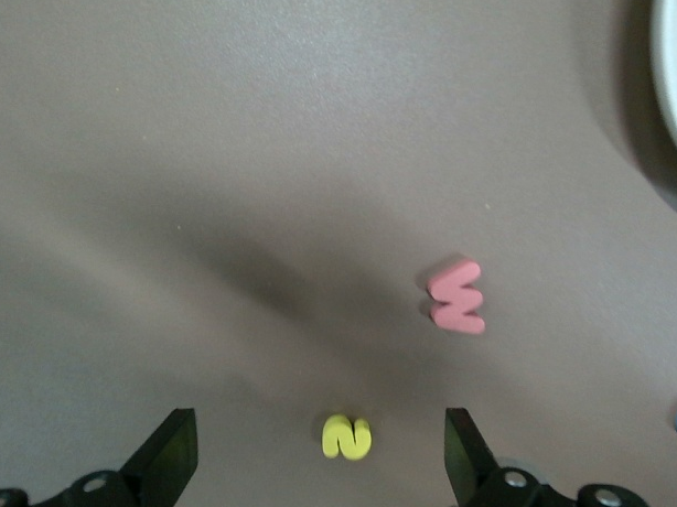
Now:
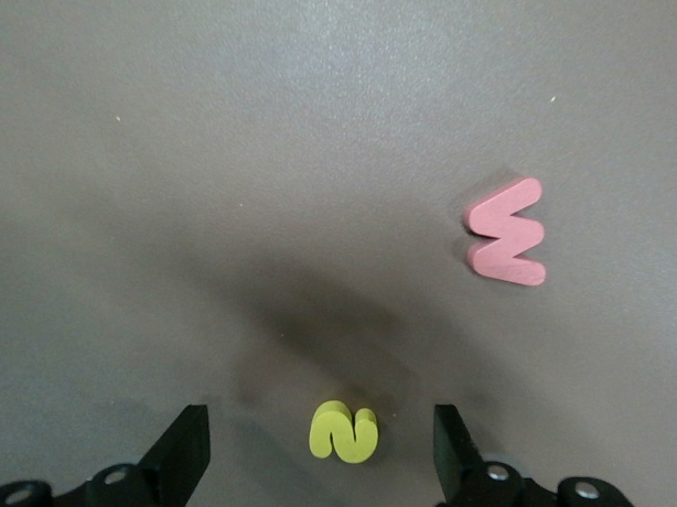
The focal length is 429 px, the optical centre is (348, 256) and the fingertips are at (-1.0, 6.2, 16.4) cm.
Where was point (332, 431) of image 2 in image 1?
[338, 437]
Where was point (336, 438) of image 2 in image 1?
[342, 441]
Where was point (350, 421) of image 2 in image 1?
[350, 429]
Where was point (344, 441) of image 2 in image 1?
[347, 444]
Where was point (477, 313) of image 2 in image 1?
[439, 351]
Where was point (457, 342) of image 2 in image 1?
[425, 371]
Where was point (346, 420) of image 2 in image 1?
[348, 428]
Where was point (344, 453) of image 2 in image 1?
[348, 453]
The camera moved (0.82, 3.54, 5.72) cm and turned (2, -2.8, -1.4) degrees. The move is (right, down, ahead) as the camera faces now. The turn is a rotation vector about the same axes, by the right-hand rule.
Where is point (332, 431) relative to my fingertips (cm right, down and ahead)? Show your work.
Same point in image 1: (338, 437)
Lens distortion: small
Without the rotation = (338, 437) rotated by (-2, 2.8, 1.4) degrees = (354, 455)
Shift in y = 455 − 431 = 24 px
Pixels from centre = 455 − 256 = 199 px
Depth = (focal length × move down − pixels from centre × move ahead) / shift = (429 × 3.54 − 199 × 5.72) / 24 = (1518.66 − 1138.28) / 24 = 380.38 / 24 = 15.8 cm
Right of the camera = (x − centre x) × depth / focal length = (332 − 348) × 15.8 / 429 = -0.6 cm
Down from the camera = (y − centre y) × depth / focal length = (431 − 256) × 15.8 / 429 = 6.4 cm
From the fingertips = (right, down, depth) − fingertips = (-0.6, 6.4, 15.8) − (-1.0, 6.2, 16.4) = (0.4, 0.2, -0.6) cm
Between the fingers? yes
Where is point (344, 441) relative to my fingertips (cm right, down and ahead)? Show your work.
Same point in image 1: (347, 444)
Lens distortion: small
Without the rotation = (347, 444) rotated by (-2, 2.8, 1.4) degrees = (363, 462)
Shift in y = 462 − 441 = 21 px
Pixels from centre = 462 − 256 = 206 px
Depth = (focal length × move down − pixels from centre × move ahead) / shift = (429 × 3.54 − 206 × 5.72) / 21 = (1518.66 − 1178.32) / 21 = 340.34 / 21 = 16.2 cm
Right of the camera = (x − centre x) × depth / focal length = (344 − 348) × 16.2 / 429 = -0.2 cm
Down from the camera = (y − centre y) × depth / focal length = (441 − 256) × 16.2 / 429 = 7.0 cm
From the fingertips = (right, down, depth) − fingertips = (-0.2, 7.0, 16.2) − (-1.0, 6.2, 16.4) = (0.8, 0.8, -0.2) cm
Between the fingers? yes
